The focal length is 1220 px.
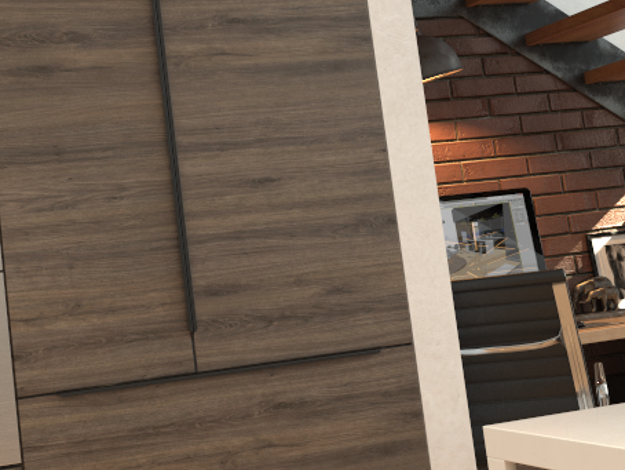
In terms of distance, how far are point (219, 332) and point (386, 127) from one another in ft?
2.35

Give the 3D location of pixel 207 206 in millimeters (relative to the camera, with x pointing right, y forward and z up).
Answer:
(-266, 3084, 73)

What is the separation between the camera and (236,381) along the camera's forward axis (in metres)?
3.08

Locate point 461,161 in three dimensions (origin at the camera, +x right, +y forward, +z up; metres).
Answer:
(0.59, 4.95, 0.29)

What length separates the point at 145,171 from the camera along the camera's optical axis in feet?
9.93

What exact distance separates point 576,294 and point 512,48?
101cm

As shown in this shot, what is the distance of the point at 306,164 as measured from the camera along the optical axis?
3196 mm

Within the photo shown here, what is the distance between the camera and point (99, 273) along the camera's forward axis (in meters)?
2.97

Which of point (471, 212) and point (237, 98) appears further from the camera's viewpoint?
point (471, 212)

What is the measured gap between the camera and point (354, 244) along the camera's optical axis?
323cm

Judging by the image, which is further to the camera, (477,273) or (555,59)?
(555,59)

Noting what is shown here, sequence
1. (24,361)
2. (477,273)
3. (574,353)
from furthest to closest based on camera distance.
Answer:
(477,273), (574,353), (24,361)

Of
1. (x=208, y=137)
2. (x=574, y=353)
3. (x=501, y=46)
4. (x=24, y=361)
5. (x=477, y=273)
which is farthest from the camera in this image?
(x=501, y=46)

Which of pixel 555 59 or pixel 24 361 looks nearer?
pixel 24 361

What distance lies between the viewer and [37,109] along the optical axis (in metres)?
2.93

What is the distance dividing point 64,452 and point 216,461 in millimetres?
383

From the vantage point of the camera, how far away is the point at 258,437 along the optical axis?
3.09 metres

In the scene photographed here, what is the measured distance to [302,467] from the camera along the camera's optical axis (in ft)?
10.3

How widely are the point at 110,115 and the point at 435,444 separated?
47.2 inches

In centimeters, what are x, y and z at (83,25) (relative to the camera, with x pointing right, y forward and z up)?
(-57, 299, 52)

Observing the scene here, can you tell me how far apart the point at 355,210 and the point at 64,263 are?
79 cm

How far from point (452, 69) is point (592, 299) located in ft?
3.75

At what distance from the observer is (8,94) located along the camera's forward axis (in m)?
2.90
